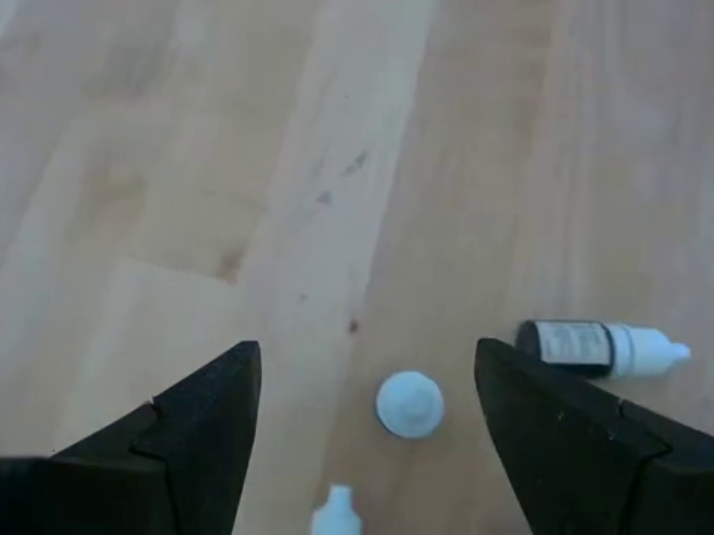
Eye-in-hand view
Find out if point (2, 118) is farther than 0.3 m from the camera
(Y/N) N
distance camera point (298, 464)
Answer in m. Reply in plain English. The scene depth at point (298, 464) is 0.149 m.
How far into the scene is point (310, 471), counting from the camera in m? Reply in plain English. The estimated depth of point (310, 471) from the camera is 0.149 m.
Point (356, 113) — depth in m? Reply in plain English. The camera is separated from point (356, 113) by 0.184 m.
